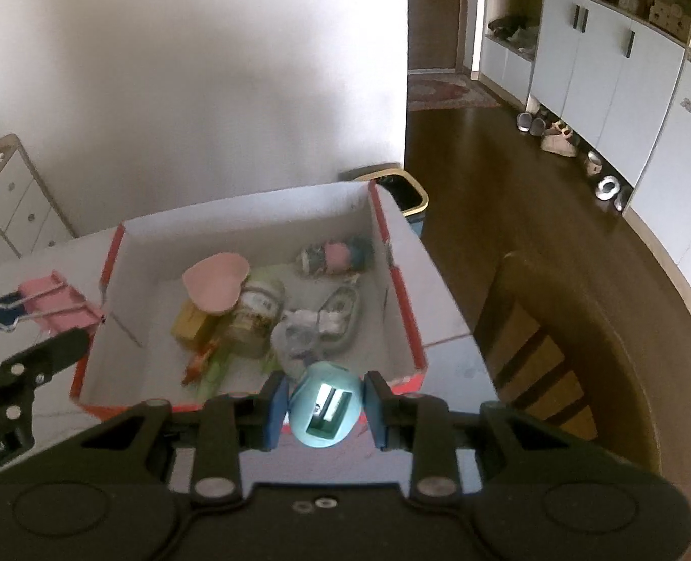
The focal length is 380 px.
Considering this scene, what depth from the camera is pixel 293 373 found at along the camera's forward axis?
325mm

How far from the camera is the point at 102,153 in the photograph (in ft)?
3.23

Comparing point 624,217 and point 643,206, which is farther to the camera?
point 624,217

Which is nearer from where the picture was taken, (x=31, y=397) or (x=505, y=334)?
(x=31, y=397)

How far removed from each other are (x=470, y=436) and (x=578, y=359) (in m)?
0.37

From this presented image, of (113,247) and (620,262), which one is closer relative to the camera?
(113,247)

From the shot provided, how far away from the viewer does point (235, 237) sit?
402 mm

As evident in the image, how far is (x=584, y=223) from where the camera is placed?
5.029 feet

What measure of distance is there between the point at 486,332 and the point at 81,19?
122.0 cm

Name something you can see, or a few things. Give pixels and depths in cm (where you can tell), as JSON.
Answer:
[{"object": "red box", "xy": [183, 402]}, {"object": "teal sharpener", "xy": [326, 409], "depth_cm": 12.3}]

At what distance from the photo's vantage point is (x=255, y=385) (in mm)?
349

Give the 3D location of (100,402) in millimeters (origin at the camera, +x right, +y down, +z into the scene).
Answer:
(-215, 107, 268)

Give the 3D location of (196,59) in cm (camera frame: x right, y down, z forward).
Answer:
(-41.0, -62.7, 86.9)

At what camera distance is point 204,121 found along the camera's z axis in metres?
1.03

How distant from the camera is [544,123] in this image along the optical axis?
1.96m

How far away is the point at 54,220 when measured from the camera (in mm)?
1026

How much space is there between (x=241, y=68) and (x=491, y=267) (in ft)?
3.70

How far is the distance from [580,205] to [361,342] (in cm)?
176.3
